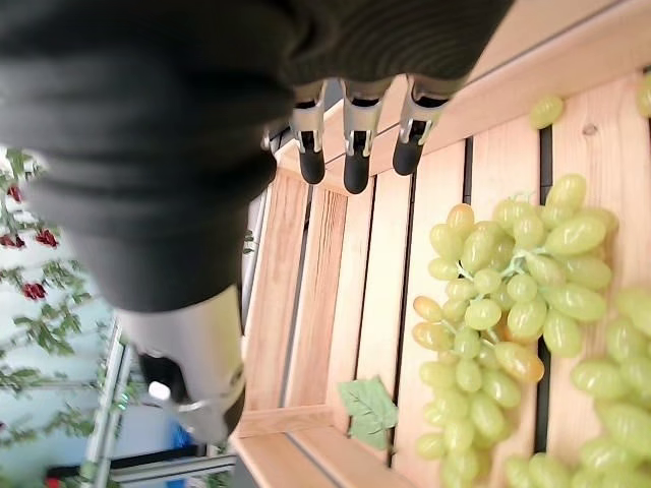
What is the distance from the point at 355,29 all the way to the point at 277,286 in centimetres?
33.5

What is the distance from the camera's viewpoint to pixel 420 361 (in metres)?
0.281

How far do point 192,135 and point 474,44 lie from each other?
6.6cm

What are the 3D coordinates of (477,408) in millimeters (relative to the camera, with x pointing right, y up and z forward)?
(115, -102, 222)

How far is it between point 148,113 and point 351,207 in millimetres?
369

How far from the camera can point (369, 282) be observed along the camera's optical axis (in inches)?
13.94

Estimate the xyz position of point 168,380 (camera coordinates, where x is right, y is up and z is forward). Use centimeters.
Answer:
(-3.3, -2.8, 7.4)

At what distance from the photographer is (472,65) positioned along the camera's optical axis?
0.084 m

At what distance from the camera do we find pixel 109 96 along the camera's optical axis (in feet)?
0.143

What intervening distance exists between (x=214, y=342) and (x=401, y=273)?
0.267m

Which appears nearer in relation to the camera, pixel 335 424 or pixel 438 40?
pixel 438 40

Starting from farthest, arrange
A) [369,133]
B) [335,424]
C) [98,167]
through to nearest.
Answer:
[335,424], [369,133], [98,167]

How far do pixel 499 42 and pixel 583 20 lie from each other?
41 mm

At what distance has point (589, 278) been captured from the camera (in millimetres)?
186

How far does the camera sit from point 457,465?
0.224 metres

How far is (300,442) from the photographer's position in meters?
0.323

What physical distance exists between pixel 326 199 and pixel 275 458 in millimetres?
285

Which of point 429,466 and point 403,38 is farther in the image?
point 429,466

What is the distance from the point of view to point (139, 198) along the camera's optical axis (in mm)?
52

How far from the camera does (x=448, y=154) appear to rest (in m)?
0.294

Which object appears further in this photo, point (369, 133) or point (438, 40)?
point (369, 133)

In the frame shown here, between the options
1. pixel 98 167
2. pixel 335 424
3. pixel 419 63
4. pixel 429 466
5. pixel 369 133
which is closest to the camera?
pixel 98 167

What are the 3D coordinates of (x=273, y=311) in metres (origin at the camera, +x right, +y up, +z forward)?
(-0.044, -0.062, 0.379)
